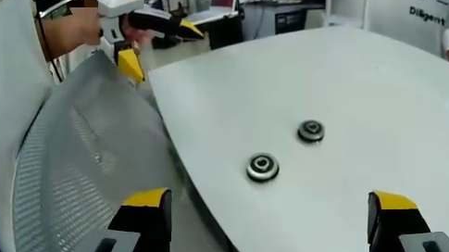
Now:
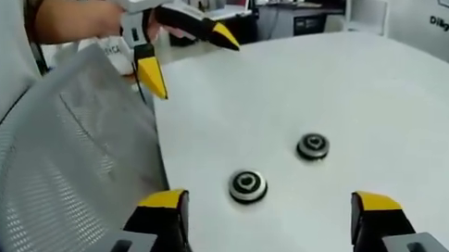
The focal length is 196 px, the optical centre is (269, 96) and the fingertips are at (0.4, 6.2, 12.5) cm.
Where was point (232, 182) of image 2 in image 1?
[250, 164]
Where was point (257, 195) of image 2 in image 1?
[271, 174]
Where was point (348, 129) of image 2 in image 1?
[340, 116]
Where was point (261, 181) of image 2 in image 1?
[274, 162]
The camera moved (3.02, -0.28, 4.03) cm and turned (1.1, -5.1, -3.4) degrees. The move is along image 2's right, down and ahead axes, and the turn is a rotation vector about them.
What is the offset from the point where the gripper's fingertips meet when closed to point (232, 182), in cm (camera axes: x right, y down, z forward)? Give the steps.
In image 1: (250, 164)
Lens distortion: small
Corrected for the turn = (250, 164) rotated by (-1.1, 5.1, 3.4) degrees = (263, 167)
Disparity in x = 263 - 232 = 31 px
Pixels from centre = 263 - 269 = -6 px
Depth = (focal length × move right - pixels from centre × move ahead) / disparity = (196 × 3.02 - (-6) × 4.03) / 31 = (591.92 - (-24.18)) / 31 = 616.1 / 31 = 19.9 cm
Right of the camera ≈ -4.1 cm
Down from the camera ≈ 9.6 cm
Offset = (right, down, depth) - fingertips = (-4.1, 9.6, 19.9) - (0.4, 6.2, 12.5) = (-4.5, 3.4, 7.4) cm
Between the fingers? no
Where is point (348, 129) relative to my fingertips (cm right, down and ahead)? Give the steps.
In image 1: (340, 116)
Lens distortion: too large to triangulate
Depth by eye ≈ 30.2 cm
Right of the camera ≈ 13.0 cm
Down from the camera ≈ 5.5 cm
Offset = (right, down, depth) - fingertips = (13.0, 5.5, 30.2) - (0.4, 6.2, 12.5) = (12.6, -0.7, 17.7) cm
Between the fingers? no
